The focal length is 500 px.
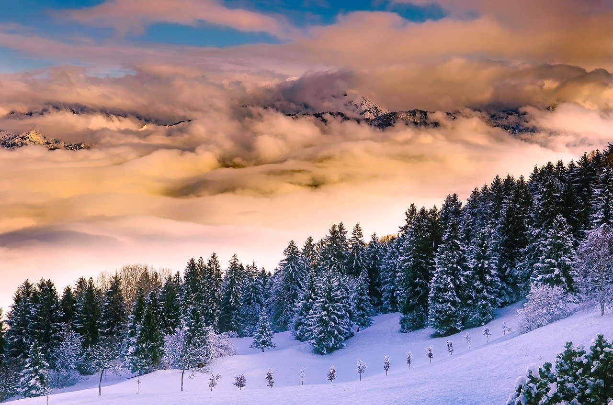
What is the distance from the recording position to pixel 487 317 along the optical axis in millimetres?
70500

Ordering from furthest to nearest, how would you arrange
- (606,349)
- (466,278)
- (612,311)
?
(466,278), (612,311), (606,349)

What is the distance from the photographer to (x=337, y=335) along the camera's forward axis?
75.5 metres

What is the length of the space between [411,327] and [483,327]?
479 inches

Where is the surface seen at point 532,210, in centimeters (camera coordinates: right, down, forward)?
(3621, 131, 7981)

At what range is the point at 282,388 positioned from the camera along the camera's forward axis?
163ft

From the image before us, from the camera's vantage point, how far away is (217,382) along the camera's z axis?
201ft

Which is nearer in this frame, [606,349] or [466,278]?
[606,349]

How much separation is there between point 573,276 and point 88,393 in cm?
6148

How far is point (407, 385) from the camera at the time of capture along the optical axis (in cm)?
3988

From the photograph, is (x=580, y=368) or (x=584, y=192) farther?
(x=584, y=192)

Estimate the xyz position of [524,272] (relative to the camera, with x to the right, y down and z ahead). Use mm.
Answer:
(31476, 10089, 71812)

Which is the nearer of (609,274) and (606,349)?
(606,349)

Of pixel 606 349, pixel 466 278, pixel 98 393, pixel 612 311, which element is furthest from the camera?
pixel 466 278

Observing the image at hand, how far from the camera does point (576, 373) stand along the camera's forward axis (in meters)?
18.5

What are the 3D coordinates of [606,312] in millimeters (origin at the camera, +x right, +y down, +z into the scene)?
(27085, 10003, 45000)

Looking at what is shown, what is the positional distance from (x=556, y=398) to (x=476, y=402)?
13.3 m

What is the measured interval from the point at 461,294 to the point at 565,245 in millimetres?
16272

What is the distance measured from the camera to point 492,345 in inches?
1875

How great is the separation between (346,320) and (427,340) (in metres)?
13.2

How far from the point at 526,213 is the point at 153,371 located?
6382 centimetres

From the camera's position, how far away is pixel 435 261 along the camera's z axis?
75.4m

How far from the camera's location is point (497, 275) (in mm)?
76500
